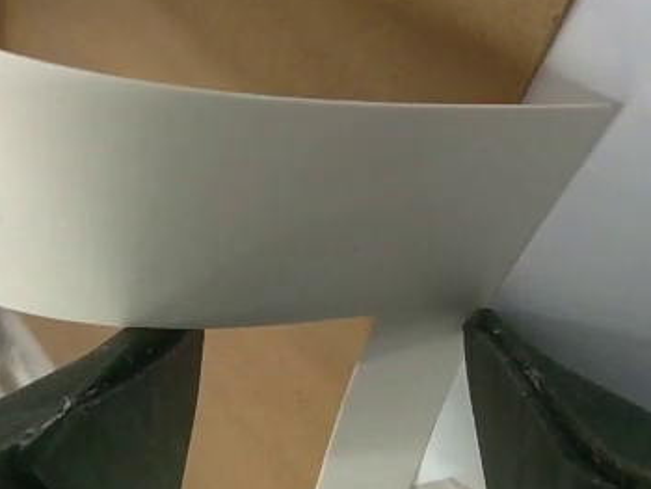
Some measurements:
Prompt: Which of the spot at pixel (90, 480) and the spot at pixel (497, 348) is at the front, depth-wise?
Response: the spot at pixel (90, 480)

Prompt: Given the spot at pixel (67, 326) and the spot at pixel (97, 463), return the one farther from the camera.
Response: The spot at pixel (67, 326) is further away.

Prompt: Please tell me whether the spot at pixel (387, 52) or the spot at pixel (181, 34) is farther from the camera.
Response: It would be the spot at pixel (181, 34).

